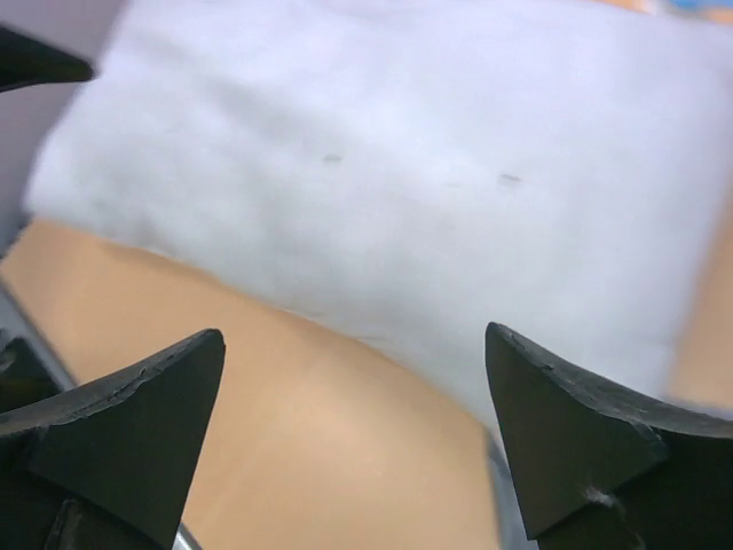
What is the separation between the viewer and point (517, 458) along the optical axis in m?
0.118

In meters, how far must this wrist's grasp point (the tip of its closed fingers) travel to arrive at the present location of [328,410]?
0.298

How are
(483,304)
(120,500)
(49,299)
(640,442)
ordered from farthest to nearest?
1. (49,299)
2. (483,304)
3. (120,500)
4. (640,442)

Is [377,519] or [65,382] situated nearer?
[377,519]

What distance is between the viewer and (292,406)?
1.441 feet

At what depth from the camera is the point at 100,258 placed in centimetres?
58.1

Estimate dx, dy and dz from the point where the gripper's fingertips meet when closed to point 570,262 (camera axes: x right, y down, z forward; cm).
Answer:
(14.3, -2.9, 15.1)

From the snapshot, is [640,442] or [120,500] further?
[120,500]

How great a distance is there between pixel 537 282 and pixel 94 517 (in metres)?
0.280

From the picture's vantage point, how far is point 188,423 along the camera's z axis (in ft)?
0.394

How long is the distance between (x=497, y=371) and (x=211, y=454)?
1.333 ft

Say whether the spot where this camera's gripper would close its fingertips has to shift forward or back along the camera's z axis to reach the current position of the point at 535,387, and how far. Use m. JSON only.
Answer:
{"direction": "back", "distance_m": 0.044}

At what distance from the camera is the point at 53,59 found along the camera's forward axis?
0.219 metres

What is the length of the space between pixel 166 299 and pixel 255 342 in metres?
0.137

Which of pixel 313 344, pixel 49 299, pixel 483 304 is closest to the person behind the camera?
pixel 483 304

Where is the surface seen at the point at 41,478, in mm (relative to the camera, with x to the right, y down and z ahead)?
(-49, 30, 67)

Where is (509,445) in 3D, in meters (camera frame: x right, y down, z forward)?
(0.040, 0.047, 0.125)

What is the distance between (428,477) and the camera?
14.99 inches

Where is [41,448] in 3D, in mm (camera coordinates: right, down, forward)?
(-49, 26, 67)

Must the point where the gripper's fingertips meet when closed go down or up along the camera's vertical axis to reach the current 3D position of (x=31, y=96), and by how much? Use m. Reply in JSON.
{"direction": "up", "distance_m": 0.272}

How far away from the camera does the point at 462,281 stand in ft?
1.028

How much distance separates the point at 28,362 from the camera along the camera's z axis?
55.7cm

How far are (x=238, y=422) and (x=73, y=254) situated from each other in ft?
1.142

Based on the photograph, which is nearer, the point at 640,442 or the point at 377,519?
the point at 640,442

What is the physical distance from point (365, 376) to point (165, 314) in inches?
10.17

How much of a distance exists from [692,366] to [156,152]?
455 millimetres

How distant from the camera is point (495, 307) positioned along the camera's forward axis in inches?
12.16
